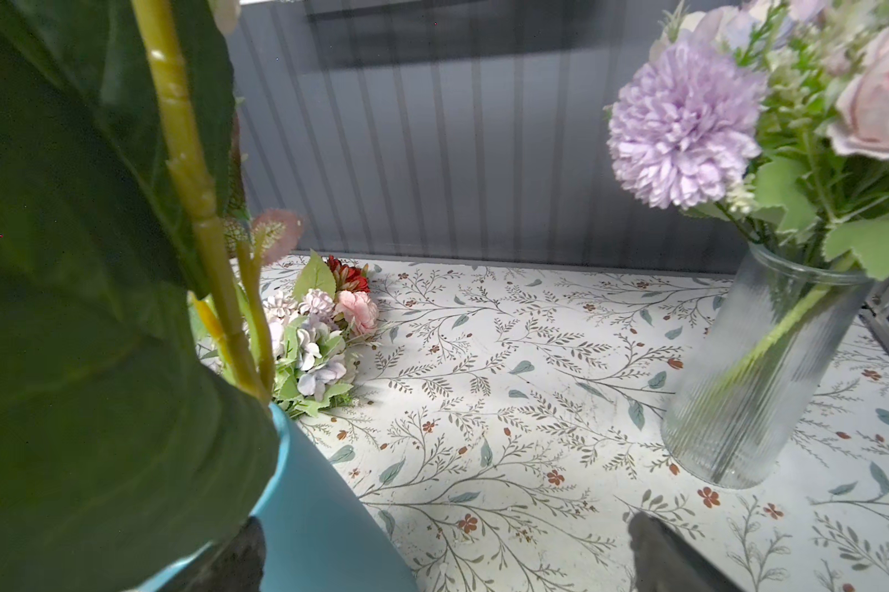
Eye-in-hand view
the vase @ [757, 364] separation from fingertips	0.28 m
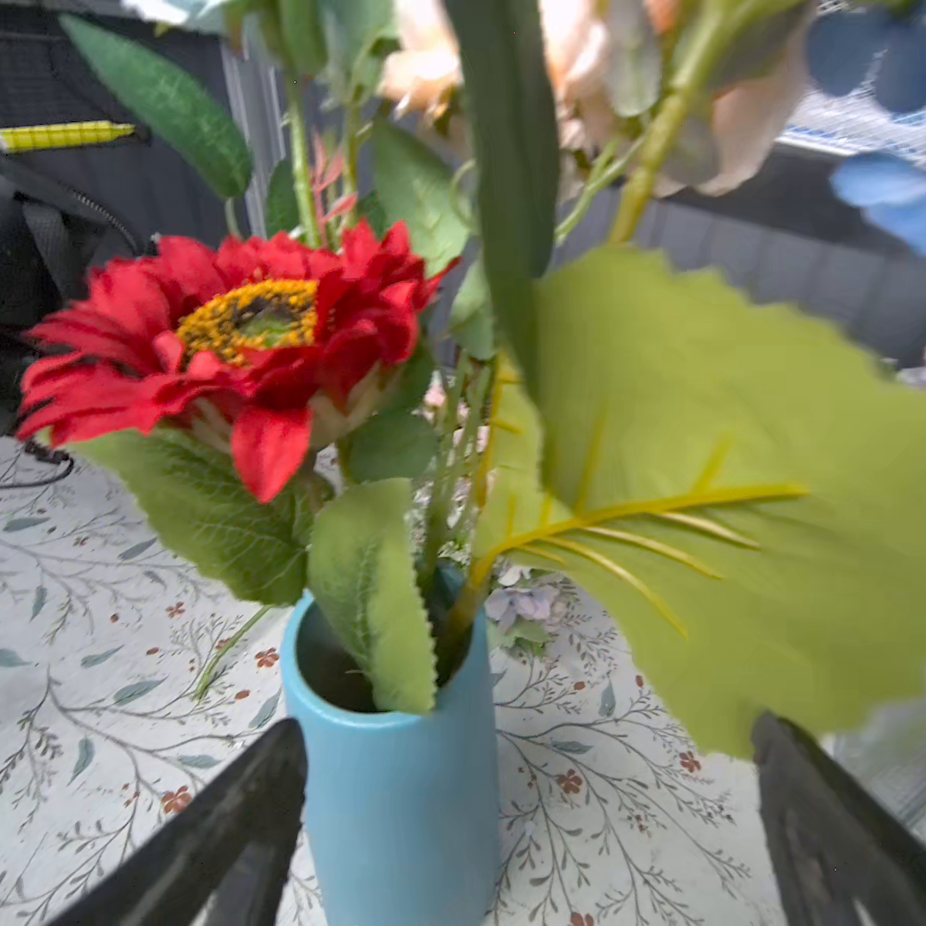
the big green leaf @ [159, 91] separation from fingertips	0.18 m
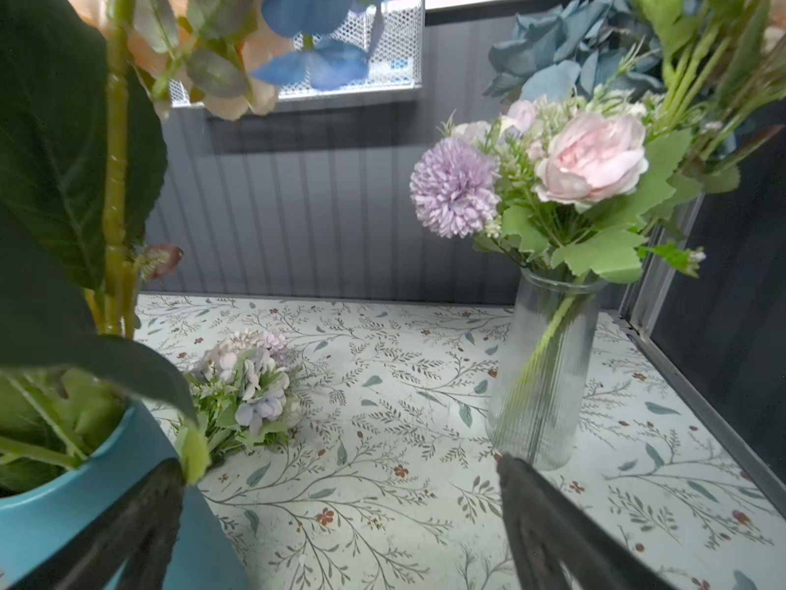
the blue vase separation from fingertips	0.14 m
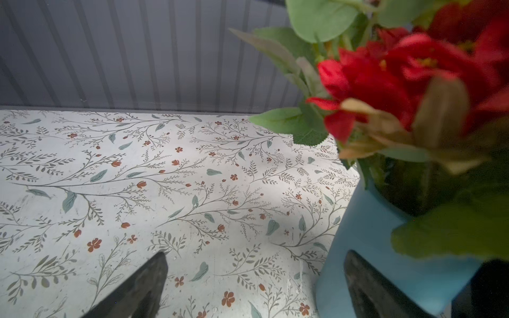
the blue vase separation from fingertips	0.13 m
